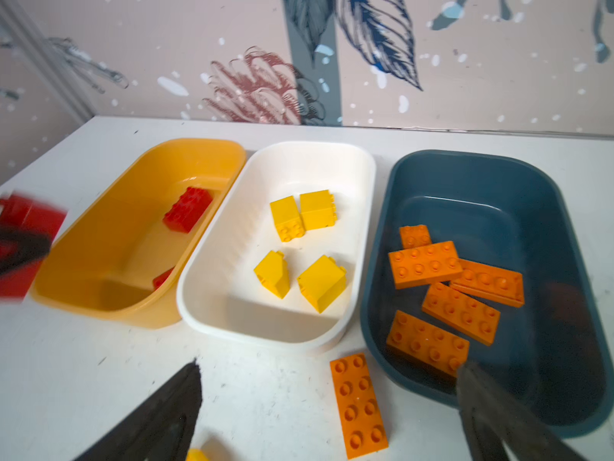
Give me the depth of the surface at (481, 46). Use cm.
36
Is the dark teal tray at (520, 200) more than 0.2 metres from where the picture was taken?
yes
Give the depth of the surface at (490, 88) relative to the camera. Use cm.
39
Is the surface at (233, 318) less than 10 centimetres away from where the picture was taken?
no
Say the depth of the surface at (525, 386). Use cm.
20
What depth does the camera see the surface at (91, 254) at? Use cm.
33
